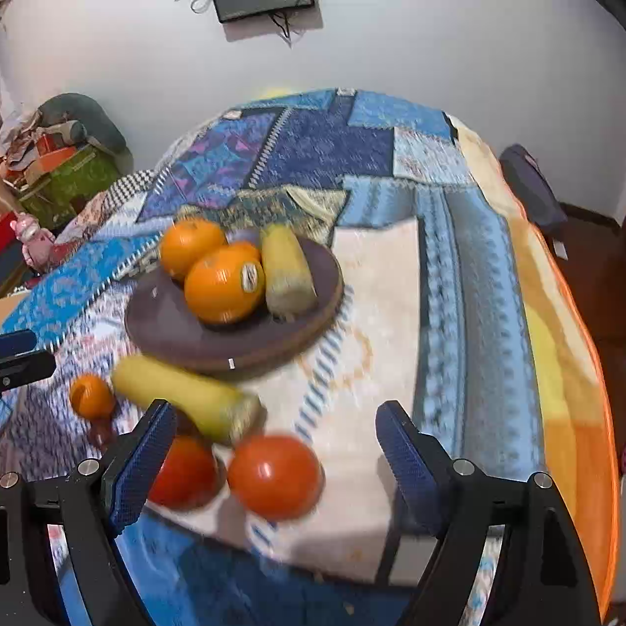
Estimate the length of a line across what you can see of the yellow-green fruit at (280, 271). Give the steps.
Actual size ≈ 3.5 cm
Edges: (265, 276), (308, 265)
Apparent size = √((308 − 265)² + (276 − 265)²) = 44 px
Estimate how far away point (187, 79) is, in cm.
103.3
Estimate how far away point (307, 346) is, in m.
0.220
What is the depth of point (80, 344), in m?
0.269
